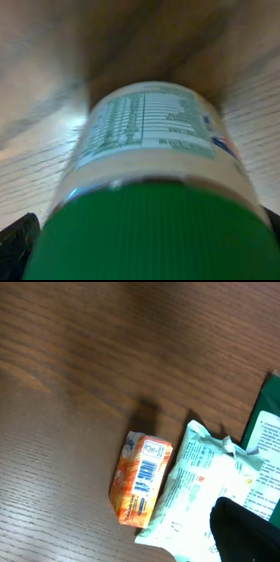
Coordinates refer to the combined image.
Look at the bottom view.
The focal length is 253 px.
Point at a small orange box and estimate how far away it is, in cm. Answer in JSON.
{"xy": [140, 480], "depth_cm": 20.3}
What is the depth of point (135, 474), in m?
0.20
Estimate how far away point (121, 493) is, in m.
0.21
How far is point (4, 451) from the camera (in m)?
0.24
